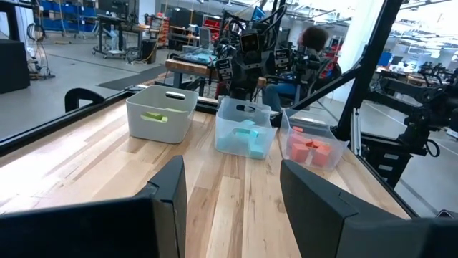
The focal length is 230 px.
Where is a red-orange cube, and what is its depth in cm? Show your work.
Pixel: (320, 158)
Opposite edges: (317, 165), (324, 146)
Size in pixels = √((324 − 317)² + (165 − 146)²) = 20 px
Actual size ≈ 4.8 cm
Depth = focal length × actual size ÷ size in pixels = 230 × 4.8 ÷ 20 = 55.2 cm
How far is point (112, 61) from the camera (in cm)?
479.3
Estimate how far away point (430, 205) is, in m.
2.047
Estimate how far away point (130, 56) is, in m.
4.799
